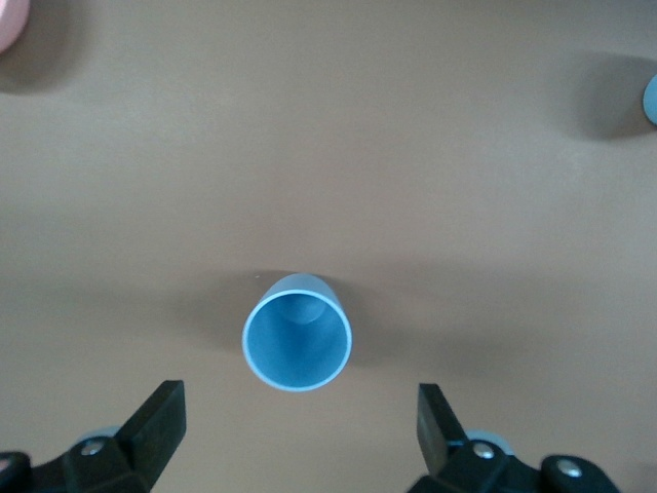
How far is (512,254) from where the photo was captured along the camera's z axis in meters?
0.394

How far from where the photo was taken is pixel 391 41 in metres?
0.354

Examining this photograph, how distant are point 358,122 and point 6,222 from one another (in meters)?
0.340

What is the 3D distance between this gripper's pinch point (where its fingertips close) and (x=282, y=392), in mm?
264

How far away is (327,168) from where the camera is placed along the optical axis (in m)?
0.371

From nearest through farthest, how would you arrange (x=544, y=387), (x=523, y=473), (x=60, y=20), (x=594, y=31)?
(x=523, y=473) < (x=60, y=20) < (x=594, y=31) < (x=544, y=387)

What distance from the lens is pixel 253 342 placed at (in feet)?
0.998

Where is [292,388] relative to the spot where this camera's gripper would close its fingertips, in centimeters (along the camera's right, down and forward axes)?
(-1.9, 4.6, 13.5)

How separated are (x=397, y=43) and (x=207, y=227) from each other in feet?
0.793

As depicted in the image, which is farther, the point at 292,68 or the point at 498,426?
the point at 498,426

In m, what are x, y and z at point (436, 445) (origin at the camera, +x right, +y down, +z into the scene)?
(0.032, 0.060, 0.120)

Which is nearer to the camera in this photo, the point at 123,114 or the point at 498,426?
the point at 123,114

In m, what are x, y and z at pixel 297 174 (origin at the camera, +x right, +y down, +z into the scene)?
(-0.032, -0.069, 0.371)

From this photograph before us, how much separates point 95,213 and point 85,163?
0.045m

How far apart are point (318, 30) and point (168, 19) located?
13.0 centimetres

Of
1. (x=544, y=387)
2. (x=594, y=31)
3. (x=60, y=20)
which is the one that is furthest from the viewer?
(x=544, y=387)

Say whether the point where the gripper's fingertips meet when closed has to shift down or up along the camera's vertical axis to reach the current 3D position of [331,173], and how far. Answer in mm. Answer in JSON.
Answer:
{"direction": "up", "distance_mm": 130}

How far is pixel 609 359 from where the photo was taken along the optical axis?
0.419 metres

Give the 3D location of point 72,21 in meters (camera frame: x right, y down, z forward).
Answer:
(-0.223, -0.195, 0.339)

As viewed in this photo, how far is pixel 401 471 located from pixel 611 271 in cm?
30.5

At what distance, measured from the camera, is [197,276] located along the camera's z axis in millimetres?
383

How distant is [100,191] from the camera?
1.197 feet

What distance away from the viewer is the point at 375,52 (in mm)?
355

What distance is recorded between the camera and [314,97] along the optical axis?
1.179 ft

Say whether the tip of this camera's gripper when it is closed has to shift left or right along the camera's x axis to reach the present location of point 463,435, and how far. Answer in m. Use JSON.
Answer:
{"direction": "right", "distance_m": 0.049}

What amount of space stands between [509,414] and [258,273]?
1.009 feet

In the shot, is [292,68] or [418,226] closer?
[292,68]
